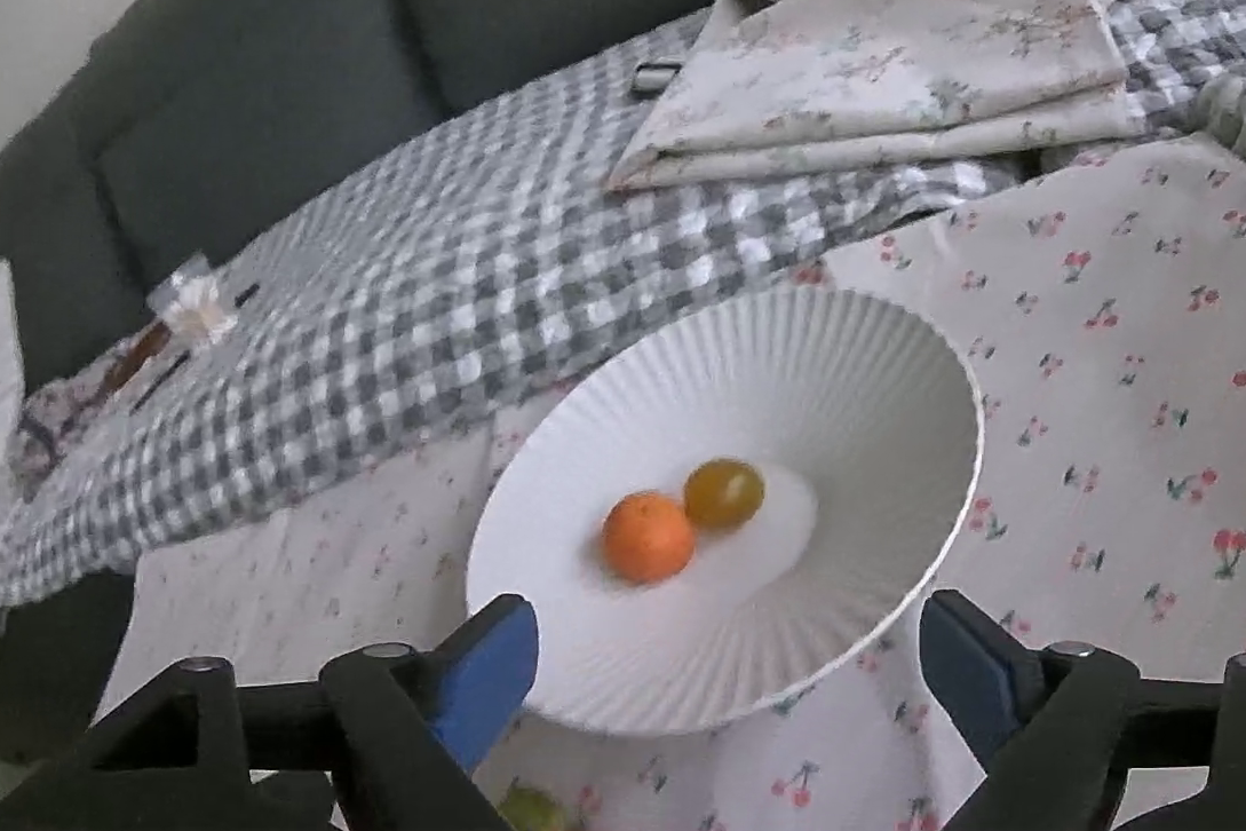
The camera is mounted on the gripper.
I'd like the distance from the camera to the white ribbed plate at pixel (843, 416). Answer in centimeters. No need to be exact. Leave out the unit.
35
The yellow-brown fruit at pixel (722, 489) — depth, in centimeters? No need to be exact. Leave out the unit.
34
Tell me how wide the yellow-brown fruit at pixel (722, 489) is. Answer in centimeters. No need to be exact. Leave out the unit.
3
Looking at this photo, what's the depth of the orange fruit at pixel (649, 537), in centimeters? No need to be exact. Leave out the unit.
33
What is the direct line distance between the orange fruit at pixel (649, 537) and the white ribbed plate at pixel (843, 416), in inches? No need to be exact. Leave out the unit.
4
